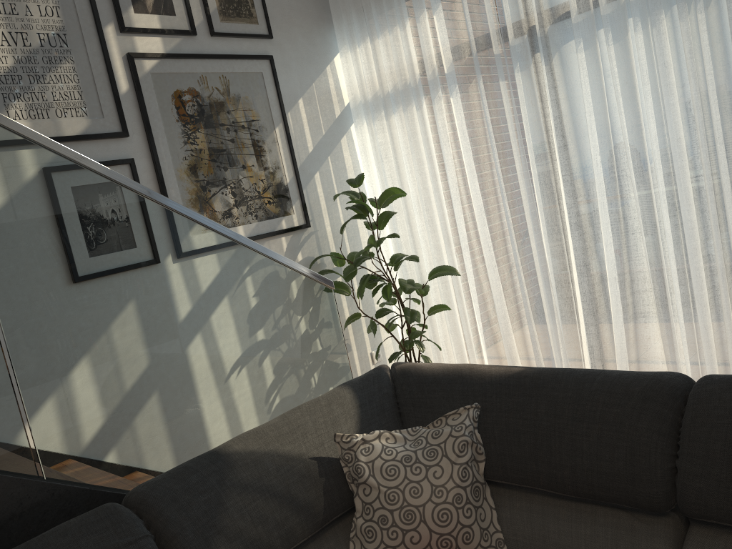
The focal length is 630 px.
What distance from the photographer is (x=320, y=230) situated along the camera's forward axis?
3762 mm

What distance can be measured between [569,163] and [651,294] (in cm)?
74

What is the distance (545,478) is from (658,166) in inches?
71.1

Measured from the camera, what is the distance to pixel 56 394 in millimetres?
1564

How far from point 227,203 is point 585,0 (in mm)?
1959

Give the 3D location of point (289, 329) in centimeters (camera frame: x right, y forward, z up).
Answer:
(-25, 209, -18)

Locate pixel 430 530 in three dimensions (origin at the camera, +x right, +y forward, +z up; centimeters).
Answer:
(16, 154, -62)

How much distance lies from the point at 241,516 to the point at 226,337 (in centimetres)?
59

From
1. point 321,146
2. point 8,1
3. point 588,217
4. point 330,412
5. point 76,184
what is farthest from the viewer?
point 321,146

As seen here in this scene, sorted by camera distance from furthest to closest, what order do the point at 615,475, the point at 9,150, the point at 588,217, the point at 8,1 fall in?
the point at 588,217, the point at 8,1, the point at 9,150, the point at 615,475

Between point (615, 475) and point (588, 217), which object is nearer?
point (615, 475)

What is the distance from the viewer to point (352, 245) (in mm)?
3938

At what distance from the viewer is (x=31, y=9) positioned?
2.67m

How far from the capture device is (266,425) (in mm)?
1758

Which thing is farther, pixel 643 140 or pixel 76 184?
pixel 643 140

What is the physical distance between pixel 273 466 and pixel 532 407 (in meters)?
0.68

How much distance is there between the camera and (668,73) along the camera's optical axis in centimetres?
268

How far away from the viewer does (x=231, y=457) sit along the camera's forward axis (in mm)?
1614

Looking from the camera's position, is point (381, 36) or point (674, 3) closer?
point (674, 3)

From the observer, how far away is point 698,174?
278 cm

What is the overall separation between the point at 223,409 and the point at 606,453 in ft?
3.52

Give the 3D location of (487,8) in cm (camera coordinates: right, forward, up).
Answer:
(60, 313, 131)

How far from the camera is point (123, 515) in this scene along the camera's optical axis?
4.61 ft
